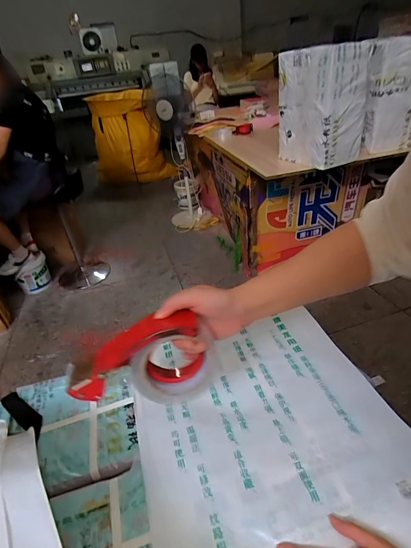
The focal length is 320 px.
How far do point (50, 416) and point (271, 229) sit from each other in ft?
5.173

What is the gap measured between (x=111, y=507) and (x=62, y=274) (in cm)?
236.8

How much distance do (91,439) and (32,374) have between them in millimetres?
1333

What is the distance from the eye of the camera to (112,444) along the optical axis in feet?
1.713

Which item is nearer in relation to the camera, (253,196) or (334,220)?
(253,196)

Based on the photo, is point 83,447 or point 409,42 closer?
point 83,447

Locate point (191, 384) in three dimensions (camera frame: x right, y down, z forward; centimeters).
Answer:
(-1.7, 13.8, 39.9)

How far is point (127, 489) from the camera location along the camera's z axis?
1.518ft

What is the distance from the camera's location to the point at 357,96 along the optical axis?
1.273 meters

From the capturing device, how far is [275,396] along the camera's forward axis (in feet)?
1.837

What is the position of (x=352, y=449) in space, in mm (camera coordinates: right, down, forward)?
(218, 260, 472)

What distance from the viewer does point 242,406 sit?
550 millimetres

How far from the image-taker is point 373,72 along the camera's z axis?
4.330 ft

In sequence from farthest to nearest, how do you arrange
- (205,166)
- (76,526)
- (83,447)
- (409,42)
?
(205,166) > (409,42) > (83,447) > (76,526)

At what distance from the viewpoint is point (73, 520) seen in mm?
438

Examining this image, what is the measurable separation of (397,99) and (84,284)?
2.062 meters

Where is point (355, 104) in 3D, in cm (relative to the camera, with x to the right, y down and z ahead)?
(60.2, -68.3, 128.1)

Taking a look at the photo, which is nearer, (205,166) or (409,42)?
(409,42)

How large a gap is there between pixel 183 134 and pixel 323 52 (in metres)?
1.497

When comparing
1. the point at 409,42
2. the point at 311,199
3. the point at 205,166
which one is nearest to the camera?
the point at 409,42

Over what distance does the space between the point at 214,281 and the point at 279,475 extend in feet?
5.674

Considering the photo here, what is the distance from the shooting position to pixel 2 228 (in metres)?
1.939

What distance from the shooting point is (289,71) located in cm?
132.8
